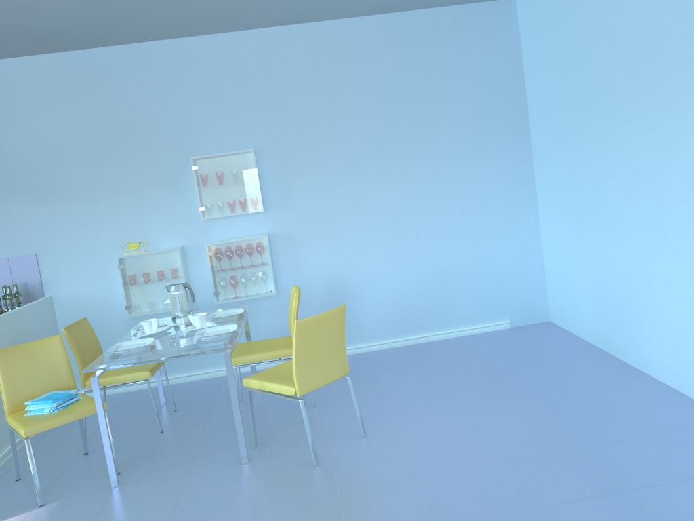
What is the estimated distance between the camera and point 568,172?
4.05 metres

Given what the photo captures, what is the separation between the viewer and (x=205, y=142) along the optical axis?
174 inches

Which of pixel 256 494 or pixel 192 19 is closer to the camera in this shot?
pixel 256 494

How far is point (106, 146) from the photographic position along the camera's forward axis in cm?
434

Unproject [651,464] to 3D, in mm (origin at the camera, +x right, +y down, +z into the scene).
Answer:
(1222, 817, 2411)

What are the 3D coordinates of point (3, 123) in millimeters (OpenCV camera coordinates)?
(-2433, -968, 4260)

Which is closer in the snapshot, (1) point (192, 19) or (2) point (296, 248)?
(1) point (192, 19)

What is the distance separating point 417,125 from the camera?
455cm

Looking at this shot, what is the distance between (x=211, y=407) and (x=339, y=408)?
908mm

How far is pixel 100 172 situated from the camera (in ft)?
14.3

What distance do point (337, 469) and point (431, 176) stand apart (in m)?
2.54

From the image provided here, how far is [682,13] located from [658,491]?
2.01 metres

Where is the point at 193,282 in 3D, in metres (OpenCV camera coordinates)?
(-1.15, 0.16, 4.50)

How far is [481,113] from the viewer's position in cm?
459

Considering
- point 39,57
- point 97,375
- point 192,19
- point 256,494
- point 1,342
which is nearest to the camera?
point 256,494

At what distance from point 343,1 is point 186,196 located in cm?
176

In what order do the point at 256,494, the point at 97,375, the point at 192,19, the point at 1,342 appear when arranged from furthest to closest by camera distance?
the point at 192,19
the point at 1,342
the point at 97,375
the point at 256,494

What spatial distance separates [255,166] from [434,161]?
1361mm

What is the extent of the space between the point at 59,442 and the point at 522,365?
2.90 meters

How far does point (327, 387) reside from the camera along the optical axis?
13.0 feet

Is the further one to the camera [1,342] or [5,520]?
[1,342]

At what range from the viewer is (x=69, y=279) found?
441cm

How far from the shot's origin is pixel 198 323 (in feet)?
11.2
